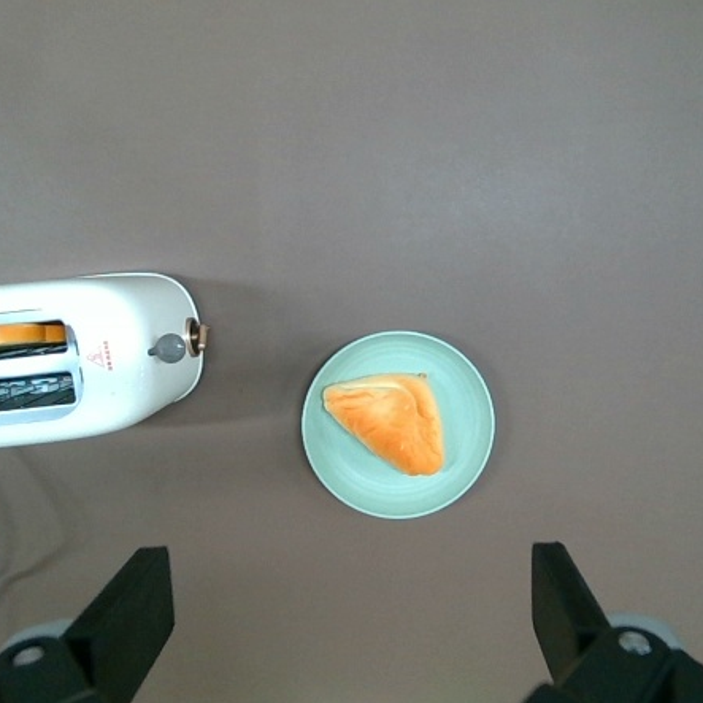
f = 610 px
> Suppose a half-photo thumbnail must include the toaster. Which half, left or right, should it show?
left
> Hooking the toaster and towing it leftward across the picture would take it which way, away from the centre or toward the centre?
away from the centre
